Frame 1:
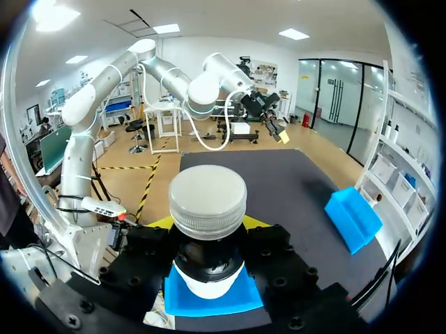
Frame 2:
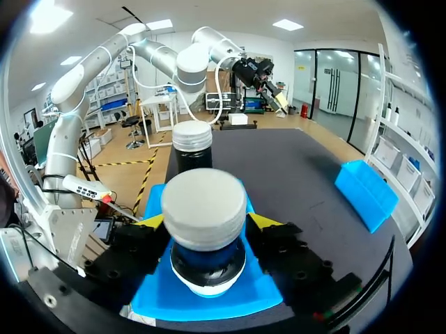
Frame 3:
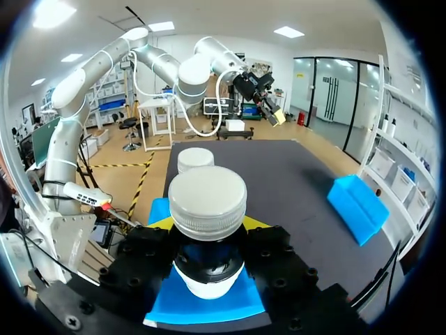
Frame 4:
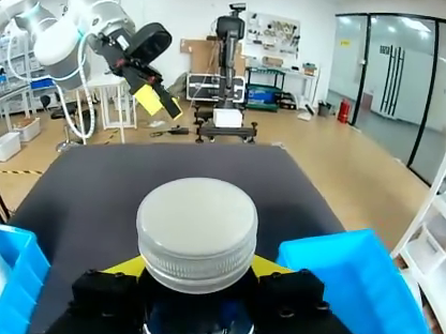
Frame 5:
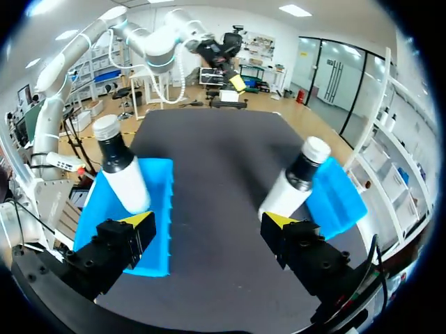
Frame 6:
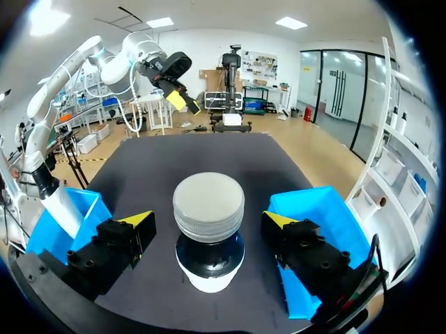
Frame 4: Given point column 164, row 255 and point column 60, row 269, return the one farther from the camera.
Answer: Point column 60, row 269
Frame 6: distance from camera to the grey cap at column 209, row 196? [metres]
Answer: 0.08 m
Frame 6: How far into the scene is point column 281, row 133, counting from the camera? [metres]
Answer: 2.67 m
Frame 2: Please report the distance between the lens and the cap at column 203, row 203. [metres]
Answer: 0.07 m
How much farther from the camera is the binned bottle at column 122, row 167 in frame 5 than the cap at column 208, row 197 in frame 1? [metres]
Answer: 0.11 m
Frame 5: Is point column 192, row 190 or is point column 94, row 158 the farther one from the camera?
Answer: Point column 94, row 158
